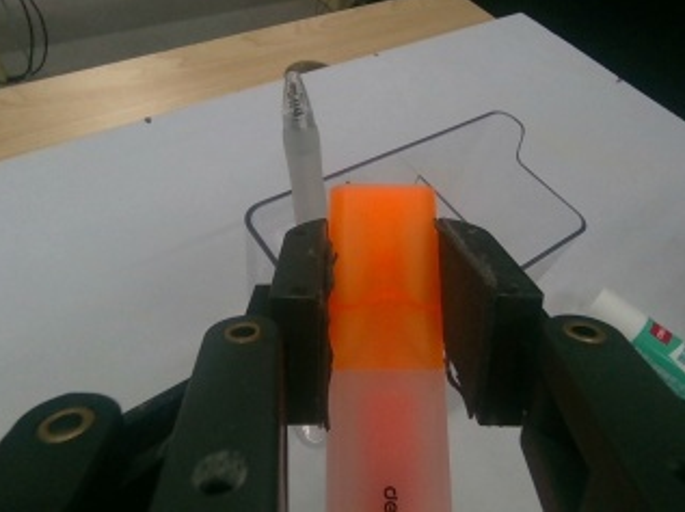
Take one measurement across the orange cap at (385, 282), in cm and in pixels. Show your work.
Actual span ≈ 4.1 cm
Endpoints: (385, 186), (385, 368)
Span in pixels = 368 - 186 = 182 px
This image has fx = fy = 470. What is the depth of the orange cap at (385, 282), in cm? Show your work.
Depth = focal length · actual span / span in pixels = 470 · 4.1 / 182 = 10.6 cm
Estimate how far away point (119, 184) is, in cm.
28.1
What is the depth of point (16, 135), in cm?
32.1
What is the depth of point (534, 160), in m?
0.350
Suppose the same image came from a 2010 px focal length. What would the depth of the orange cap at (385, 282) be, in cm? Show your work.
Depth = focal length · actual span / span in pixels = 2010 · 4.1 / 182 = 45.3 cm
